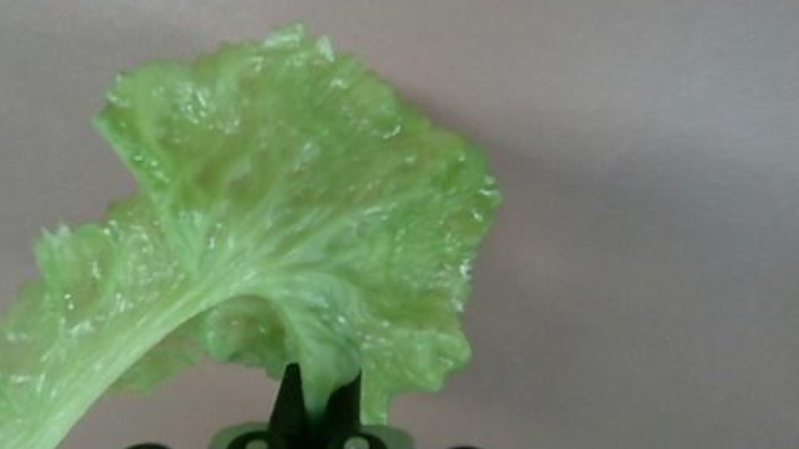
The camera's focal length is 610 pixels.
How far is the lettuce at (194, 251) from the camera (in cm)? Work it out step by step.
Real size ≈ 12.1 cm
Edge pixels: (22, 286), (497, 192)
Apparent size = sqrt((497 - 22)^2 + (286 - 192)^2) = 484 px
Distance from the camera = focal length * real size / apparent size = 610 * 12.1 / 484 = 15.2 cm
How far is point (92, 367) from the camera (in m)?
0.140
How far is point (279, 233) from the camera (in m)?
0.139
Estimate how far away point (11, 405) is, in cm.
14.1
